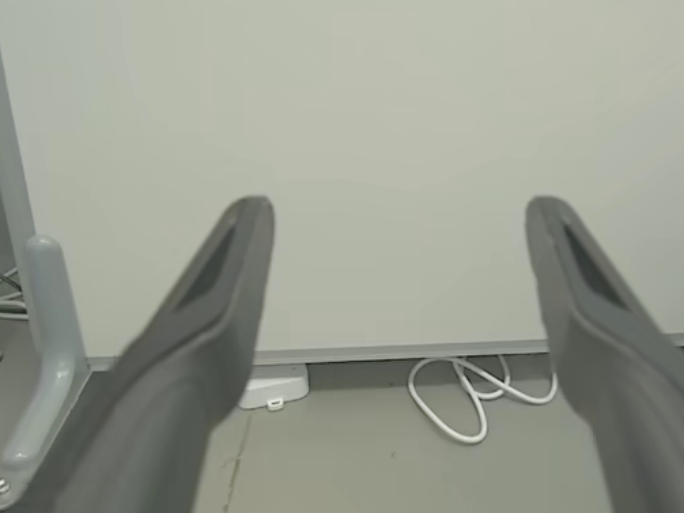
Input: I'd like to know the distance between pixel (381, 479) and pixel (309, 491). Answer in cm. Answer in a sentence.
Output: The straight-line distance between pixel (381, 479) and pixel (309, 491) is 8.0 centimetres.
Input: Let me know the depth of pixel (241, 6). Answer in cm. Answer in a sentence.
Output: The camera is separated from pixel (241, 6) by 65.0 centimetres.
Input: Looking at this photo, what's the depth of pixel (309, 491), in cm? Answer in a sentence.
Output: The camera is separated from pixel (309, 491) by 76.6 centimetres.
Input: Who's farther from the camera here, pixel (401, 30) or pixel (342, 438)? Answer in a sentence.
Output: When pixel (401, 30) and pixel (342, 438) are compared by camera distance, the farther is pixel (342, 438).
